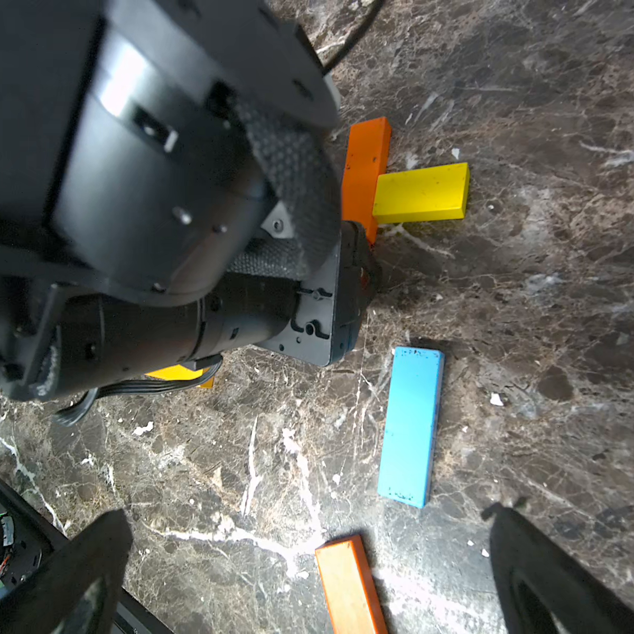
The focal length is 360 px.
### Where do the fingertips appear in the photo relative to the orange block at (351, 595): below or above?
The fingertips appear above the orange block at (351, 595) in the photo.

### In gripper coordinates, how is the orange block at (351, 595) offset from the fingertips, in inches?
It's 1.1 inches right, 5.8 inches down and 2.5 inches forward in the gripper's frame.

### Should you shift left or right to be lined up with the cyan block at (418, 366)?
The cyan block at (418, 366)? right.

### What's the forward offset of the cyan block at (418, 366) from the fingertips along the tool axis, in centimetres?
The cyan block at (418, 366) is 12.5 centimetres ahead.

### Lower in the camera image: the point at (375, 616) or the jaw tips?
The point at (375, 616) is lower in the camera image.

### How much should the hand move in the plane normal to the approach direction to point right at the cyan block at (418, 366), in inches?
The in-plane displacement from the gripper axis to the cyan block at (418, 366) amounts to 2.8 inches right and 1.2 inches down.

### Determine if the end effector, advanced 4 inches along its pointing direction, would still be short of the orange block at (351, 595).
no

